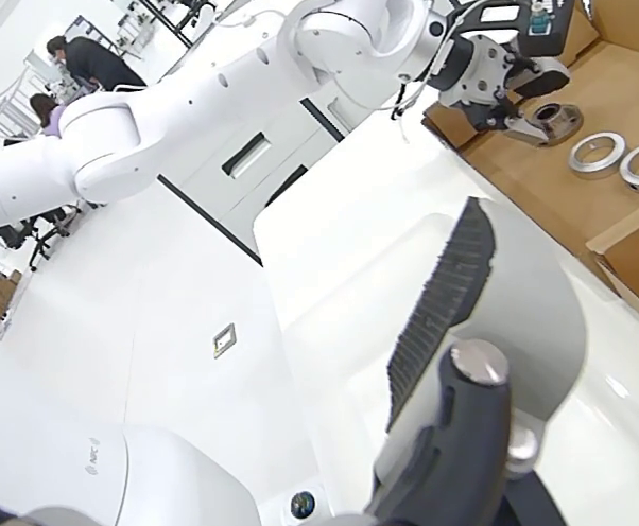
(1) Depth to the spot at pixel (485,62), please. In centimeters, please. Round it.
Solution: about 53 cm
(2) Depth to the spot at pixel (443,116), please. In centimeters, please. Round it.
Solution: about 65 cm
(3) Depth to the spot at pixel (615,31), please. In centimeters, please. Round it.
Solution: about 61 cm
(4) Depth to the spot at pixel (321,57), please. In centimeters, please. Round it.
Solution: about 49 cm
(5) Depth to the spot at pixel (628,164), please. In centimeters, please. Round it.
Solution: about 50 cm
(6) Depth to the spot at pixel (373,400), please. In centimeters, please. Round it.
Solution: about 54 cm
